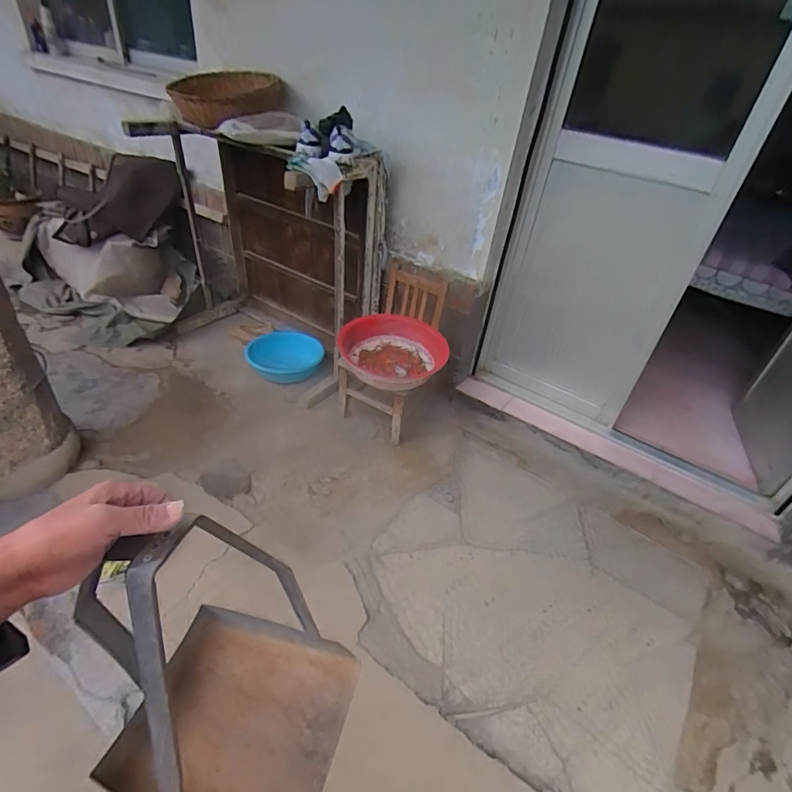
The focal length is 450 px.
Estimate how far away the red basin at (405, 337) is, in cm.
163.2
